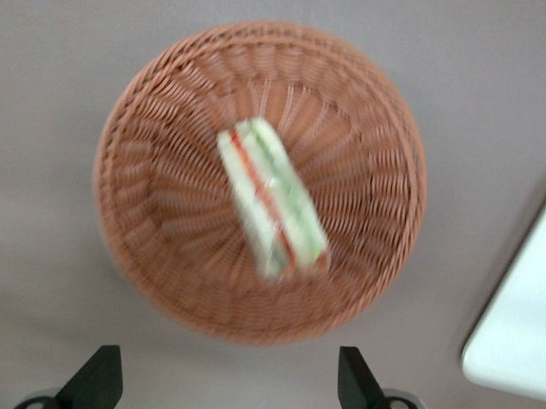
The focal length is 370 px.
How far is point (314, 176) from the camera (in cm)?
36.6
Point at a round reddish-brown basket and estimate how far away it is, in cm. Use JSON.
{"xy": [145, 190], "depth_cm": 36.6}
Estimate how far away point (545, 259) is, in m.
0.392
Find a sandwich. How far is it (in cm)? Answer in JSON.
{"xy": [272, 204], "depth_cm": 28.3}
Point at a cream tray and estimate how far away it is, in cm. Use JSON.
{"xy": [524, 333], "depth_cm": 42.6}
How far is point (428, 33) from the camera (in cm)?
32.2
